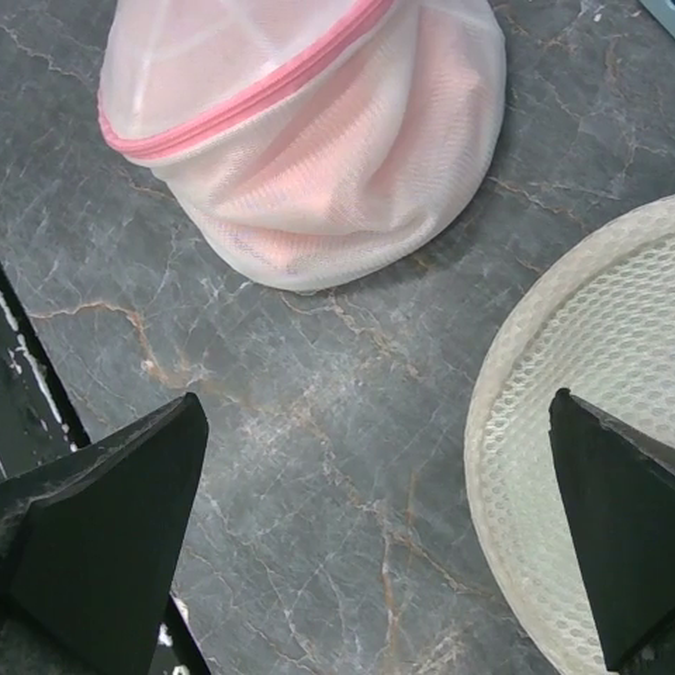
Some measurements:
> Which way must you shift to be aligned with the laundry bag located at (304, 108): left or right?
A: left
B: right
A
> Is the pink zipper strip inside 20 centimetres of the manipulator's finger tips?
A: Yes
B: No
A
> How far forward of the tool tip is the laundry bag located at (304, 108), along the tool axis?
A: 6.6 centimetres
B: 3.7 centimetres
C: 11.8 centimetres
C
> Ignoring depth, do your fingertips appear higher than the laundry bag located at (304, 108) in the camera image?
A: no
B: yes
A
